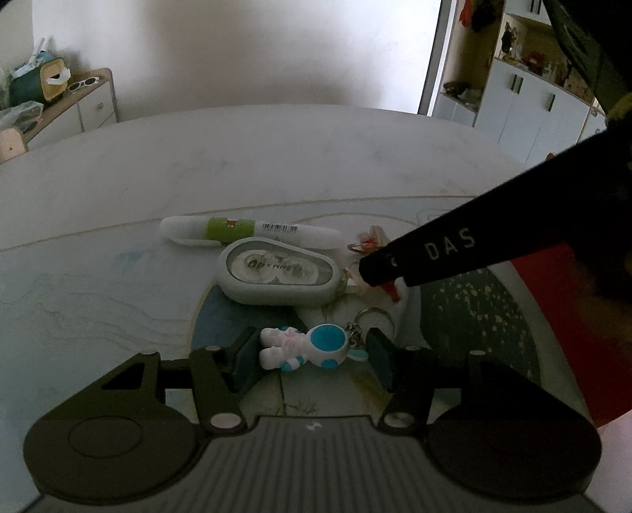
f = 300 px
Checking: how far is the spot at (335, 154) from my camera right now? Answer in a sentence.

The image puts the spot at (335, 154) at a depth of 13.6 inches.

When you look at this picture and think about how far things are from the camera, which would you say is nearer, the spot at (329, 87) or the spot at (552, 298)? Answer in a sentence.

Measured from the camera, the closer of the spot at (329, 87) and the spot at (552, 298) is the spot at (552, 298).

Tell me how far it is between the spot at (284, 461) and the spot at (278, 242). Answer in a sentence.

The straight-line distance between the spot at (284, 461) and the spot at (278, 242) is 6.3 inches.

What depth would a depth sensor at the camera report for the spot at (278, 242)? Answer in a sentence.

The distance between the camera and the spot at (278, 242) comes out to 7.8 inches.

